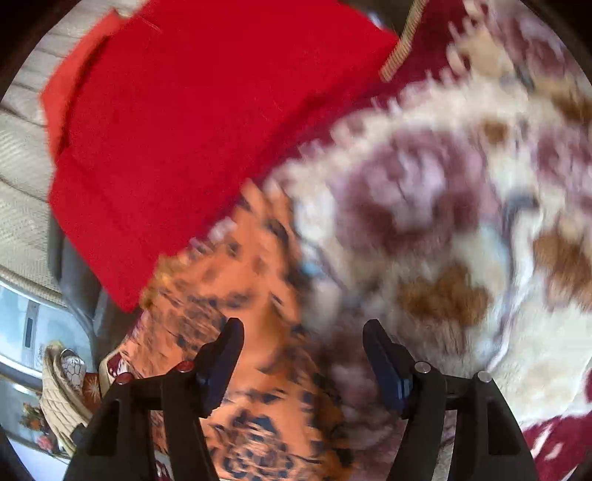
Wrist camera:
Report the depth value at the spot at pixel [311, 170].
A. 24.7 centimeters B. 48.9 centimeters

A.

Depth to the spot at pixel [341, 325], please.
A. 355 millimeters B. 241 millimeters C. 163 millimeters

C.

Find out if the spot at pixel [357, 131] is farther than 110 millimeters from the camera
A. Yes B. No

A.

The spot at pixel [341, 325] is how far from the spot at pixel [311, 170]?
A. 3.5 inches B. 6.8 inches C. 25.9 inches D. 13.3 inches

B.

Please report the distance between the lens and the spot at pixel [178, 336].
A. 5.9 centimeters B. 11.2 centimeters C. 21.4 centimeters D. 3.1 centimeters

C.

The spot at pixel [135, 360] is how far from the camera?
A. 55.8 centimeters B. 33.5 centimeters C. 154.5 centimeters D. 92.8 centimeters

B.

